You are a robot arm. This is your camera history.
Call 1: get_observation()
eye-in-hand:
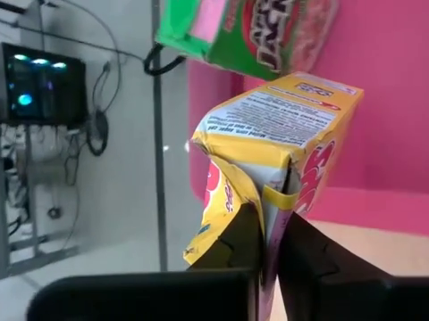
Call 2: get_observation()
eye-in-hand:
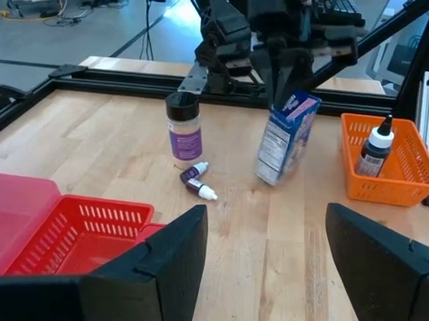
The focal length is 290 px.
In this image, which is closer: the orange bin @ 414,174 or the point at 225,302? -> The point at 225,302.
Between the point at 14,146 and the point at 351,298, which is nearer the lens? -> The point at 351,298.
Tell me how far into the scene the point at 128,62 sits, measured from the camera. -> 29.5 inches.
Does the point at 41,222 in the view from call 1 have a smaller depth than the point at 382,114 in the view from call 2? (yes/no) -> No.
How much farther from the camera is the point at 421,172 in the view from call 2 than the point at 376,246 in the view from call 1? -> 6.9 inches.
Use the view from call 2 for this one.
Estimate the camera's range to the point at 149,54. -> 111.9 inches.
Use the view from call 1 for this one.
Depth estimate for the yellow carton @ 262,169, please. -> 3.2 inches.
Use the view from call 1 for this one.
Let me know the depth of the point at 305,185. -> 3.8 inches.
